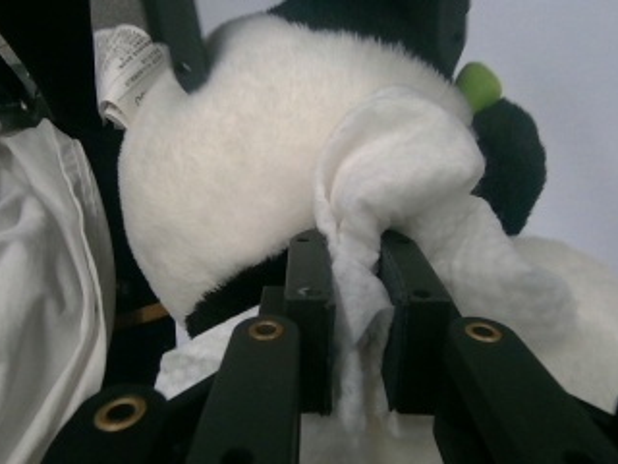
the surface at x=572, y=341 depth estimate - 8.3 centimetres
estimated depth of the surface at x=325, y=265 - 8.4 centimetres
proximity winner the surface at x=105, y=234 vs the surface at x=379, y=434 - the surface at x=379, y=434
